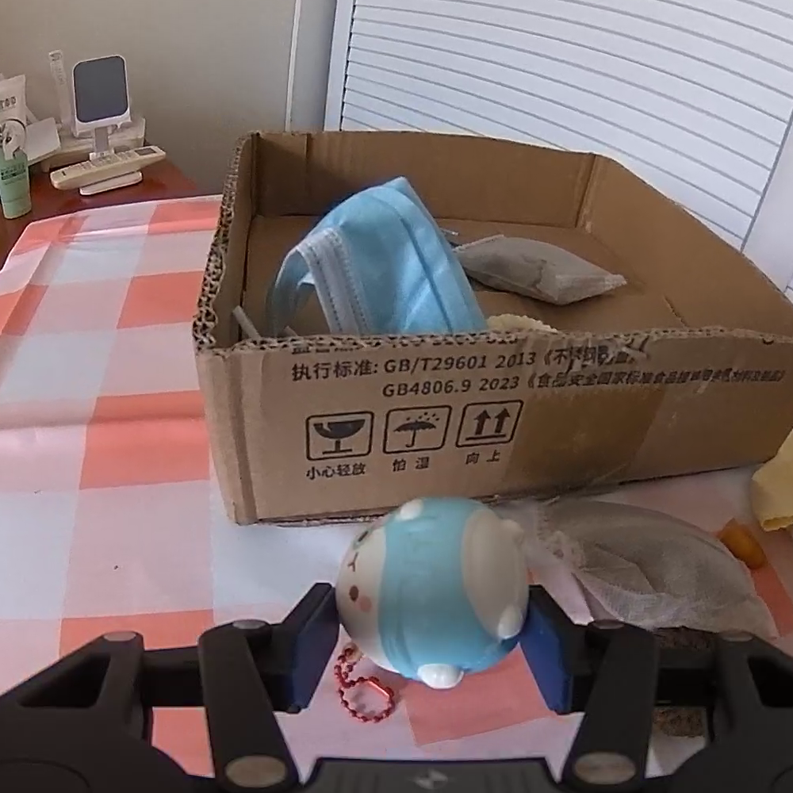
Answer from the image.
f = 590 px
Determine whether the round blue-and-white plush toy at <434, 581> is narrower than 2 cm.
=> no
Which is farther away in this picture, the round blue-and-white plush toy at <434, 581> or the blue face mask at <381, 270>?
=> My answer is the blue face mask.
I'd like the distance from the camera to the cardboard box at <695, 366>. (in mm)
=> Around 193 mm.
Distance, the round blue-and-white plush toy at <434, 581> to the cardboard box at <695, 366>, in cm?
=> Approximately 13.1 cm.
